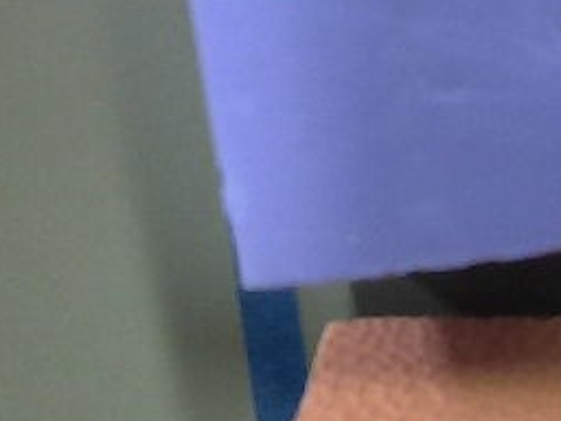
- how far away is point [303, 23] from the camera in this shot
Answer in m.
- 0.108 metres.
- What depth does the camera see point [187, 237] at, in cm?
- 17.9 centimetres.
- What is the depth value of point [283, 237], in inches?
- 4.4 inches.
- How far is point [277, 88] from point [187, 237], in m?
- 0.073 metres.
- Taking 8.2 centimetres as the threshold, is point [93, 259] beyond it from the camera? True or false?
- True.
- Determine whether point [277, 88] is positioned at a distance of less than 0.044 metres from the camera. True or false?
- False.
